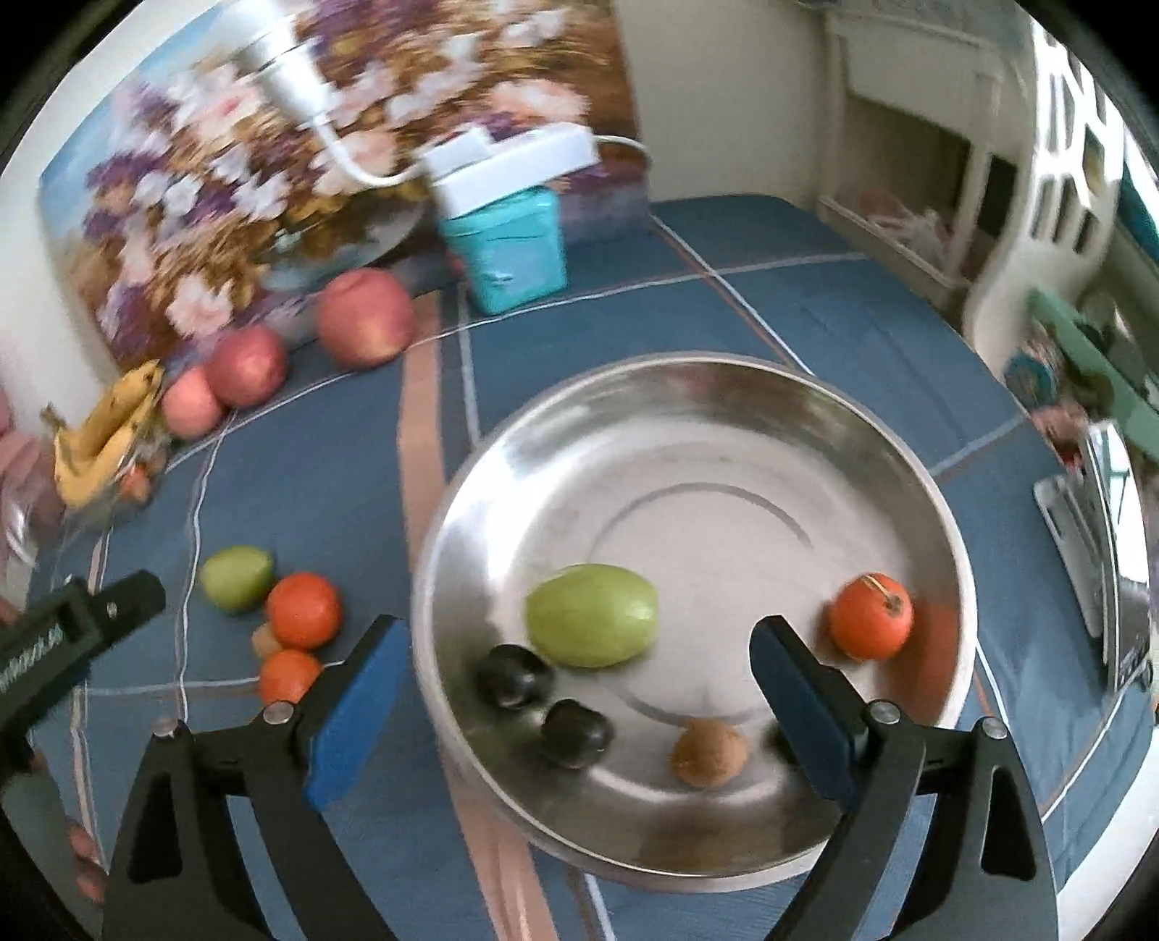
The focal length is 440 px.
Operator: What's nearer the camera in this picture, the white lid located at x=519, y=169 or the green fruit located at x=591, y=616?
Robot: the green fruit
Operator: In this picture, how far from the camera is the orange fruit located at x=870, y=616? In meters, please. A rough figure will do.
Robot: 0.14 meters
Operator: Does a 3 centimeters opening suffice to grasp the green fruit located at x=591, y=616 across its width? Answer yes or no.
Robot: no
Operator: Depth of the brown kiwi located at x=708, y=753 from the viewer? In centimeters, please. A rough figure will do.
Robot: 13 centimeters
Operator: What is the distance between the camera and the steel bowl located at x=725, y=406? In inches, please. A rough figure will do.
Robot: 9 inches
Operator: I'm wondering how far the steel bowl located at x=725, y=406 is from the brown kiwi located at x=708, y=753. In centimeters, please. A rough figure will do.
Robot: 17 centimeters
